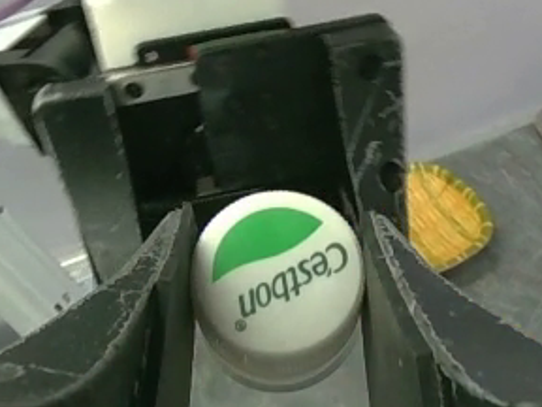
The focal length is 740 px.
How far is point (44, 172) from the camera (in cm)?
85.9
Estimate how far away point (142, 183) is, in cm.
23.5
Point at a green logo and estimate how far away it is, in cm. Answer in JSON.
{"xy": [262, 232], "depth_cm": 13.4}
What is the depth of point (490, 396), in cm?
6.2
